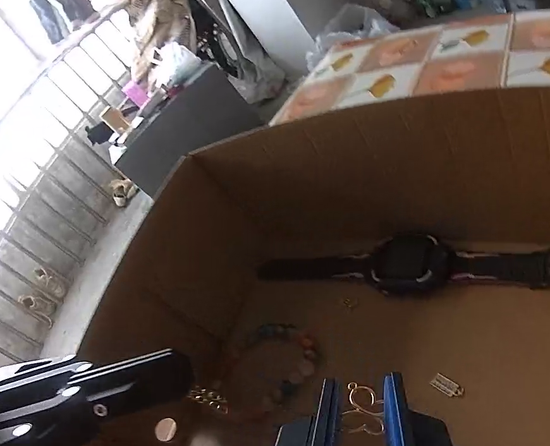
**Question:** Does the camera see point x=62, y=441 from a shorter distance than point x=117, y=39?
**Answer:** Yes.

**Question:** Depth reading at point x=193, y=345?
**Answer:** 1.0 feet.

**Question:** I want to know how far point x=26, y=317 is from the camera.
**Answer:** 6.7 feet.

**Question:** Need depth of point x=152, y=36 from the camera.
**Answer:** 5.9 feet.

**Question:** Depth of point x=215, y=8 minus depth of point x=344, y=374?
**Answer:** 4.9 feet.

**Question:** need distance point x=215, y=8 to point x=193, y=345
**Answer:** 6.1 feet.

